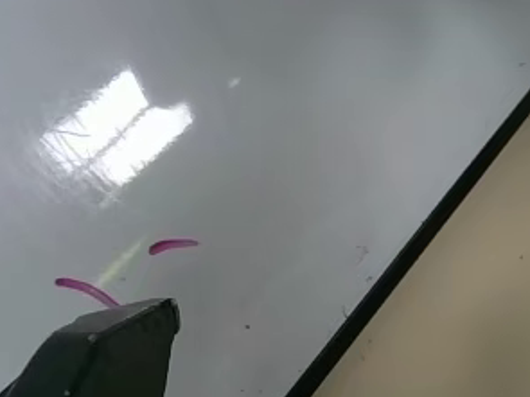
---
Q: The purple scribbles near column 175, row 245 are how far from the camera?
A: 14.6 cm
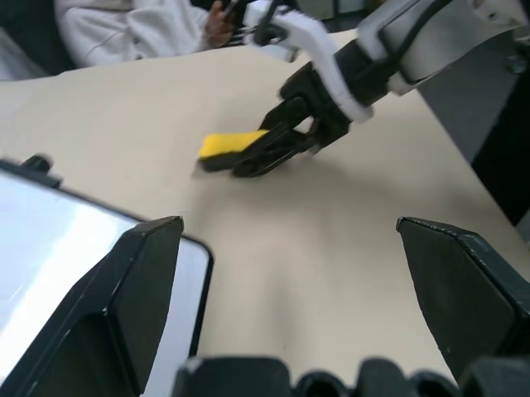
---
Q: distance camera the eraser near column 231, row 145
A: 29.6 cm
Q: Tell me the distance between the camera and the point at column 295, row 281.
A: 21.1 cm
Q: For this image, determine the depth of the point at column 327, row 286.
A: 20.7 cm
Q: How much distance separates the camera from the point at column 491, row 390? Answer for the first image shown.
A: 14.2 cm
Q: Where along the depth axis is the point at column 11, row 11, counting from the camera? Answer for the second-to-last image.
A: 14.8 cm
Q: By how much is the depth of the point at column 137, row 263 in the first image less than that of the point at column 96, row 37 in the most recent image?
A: 59.6 cm
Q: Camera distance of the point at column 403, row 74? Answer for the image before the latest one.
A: 17.5 cm
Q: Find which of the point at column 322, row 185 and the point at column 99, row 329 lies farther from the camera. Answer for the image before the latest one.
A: the point at column 322, row 185
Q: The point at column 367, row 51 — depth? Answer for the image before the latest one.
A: 17.4 cm
